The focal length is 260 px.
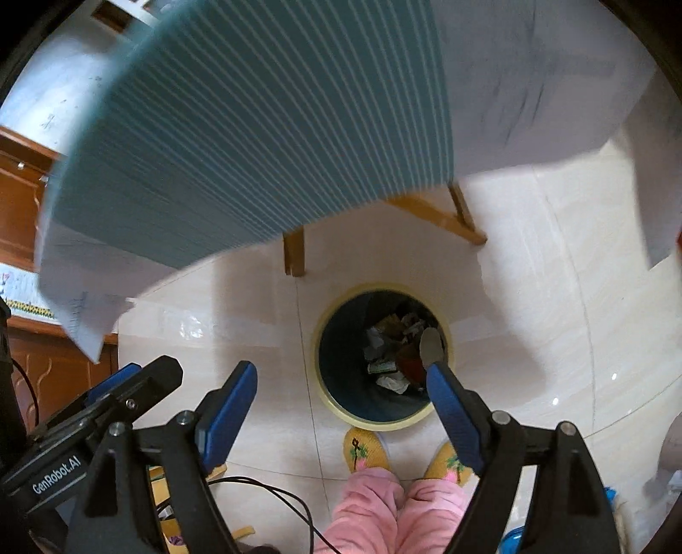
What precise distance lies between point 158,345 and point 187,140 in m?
1.282

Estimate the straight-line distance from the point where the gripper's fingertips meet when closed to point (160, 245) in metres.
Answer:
0.141

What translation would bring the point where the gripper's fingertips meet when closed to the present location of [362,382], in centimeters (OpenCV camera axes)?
(4.5, 16.2, 42.9)

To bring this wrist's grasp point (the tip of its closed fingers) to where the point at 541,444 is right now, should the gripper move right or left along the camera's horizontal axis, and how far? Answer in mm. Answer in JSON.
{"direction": "right", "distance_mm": 66}

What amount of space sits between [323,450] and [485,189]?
2.770ft

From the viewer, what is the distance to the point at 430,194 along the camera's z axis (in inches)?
25.22

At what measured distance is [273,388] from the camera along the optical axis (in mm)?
729

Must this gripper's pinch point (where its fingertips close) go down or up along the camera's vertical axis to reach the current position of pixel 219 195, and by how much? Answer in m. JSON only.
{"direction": "up", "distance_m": 0.084}

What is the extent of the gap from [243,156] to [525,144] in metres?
0.128

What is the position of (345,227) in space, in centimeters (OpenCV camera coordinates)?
(1.1, -18.6, 72.1)

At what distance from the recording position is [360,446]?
0.562m

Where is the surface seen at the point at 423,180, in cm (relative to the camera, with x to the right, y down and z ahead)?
(4.2, -5.7, 11.9)

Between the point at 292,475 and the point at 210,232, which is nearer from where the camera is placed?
the point at 210,232

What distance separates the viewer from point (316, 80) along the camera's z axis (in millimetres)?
61

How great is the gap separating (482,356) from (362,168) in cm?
56.5

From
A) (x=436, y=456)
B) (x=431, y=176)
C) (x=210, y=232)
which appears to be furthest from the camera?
(x=436, y=456)

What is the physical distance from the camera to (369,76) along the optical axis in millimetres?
61

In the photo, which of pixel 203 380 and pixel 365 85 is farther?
pixel 203 380

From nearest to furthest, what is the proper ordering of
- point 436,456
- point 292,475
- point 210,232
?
point 210,232
point 436,456
point 292,475

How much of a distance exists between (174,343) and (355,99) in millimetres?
1180

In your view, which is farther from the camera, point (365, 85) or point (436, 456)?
point (436, 456)

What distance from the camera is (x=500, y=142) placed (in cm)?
8.8

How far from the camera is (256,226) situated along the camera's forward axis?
0.478ft

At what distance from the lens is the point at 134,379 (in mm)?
90

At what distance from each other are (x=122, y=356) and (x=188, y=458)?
182.4cm

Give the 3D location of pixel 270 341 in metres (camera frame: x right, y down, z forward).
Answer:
(-0.218, 0.145, 0.760)

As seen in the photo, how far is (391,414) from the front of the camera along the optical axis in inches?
16.61
